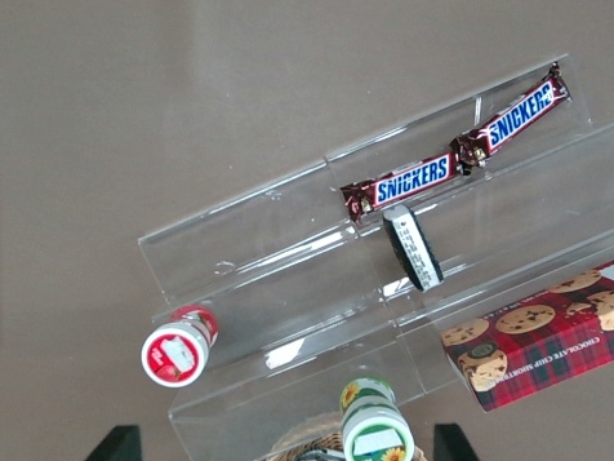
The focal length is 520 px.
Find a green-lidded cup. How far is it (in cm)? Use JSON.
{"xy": [372, 435], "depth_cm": 34.2}
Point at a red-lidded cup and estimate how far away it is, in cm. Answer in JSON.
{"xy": [173, 351], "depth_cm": 40.8}
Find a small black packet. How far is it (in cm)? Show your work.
Location: (410, 248)
Opposite edges: (392, 207), (432, 288)
Size in pixels = √((432 − 392)² + (288 − 207)²) = 90 px
True size ≈ 8.4 cm
Depth = focal length × true size ÷ size in pixels = 520 × 8.4 ÷ 90 = 48.5 cm
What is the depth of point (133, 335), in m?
0.59
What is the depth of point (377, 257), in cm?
58.4
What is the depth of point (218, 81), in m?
0.56
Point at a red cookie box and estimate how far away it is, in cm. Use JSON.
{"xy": [595, 322], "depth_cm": 36.9}
